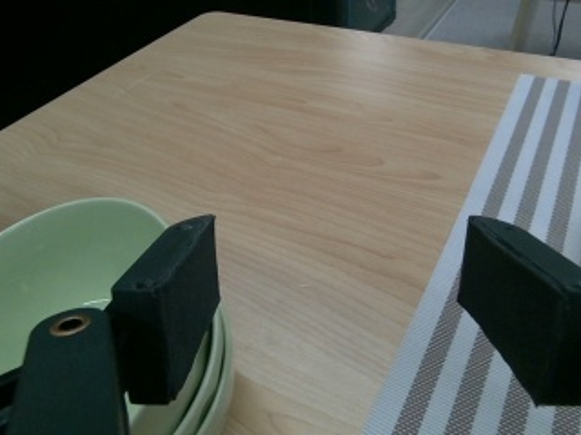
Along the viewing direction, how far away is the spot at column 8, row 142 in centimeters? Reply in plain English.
I'd estimate 44.5 cm.

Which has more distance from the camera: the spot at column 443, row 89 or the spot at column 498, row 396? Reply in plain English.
The more distant is the spot at column 443, row 89.

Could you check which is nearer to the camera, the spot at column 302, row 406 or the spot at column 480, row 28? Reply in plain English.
The nearer one is the spot at column 302, row 406.

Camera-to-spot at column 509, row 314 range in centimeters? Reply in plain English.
The camera is 7.8 cm from the spot at column 509, row 314.

